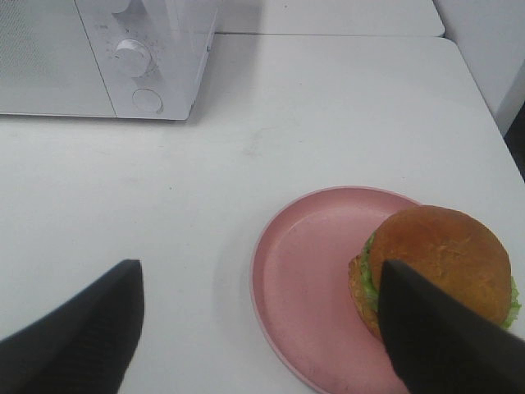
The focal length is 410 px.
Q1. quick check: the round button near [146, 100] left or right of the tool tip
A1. left

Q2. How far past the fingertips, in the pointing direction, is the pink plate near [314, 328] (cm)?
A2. 18.0 cm

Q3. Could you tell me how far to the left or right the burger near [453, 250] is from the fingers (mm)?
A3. 130 mm right

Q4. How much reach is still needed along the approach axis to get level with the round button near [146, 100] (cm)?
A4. 40.8 cm

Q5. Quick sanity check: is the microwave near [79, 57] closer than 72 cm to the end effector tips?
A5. yes

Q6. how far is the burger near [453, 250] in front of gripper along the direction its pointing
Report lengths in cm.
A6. 13.7 cm

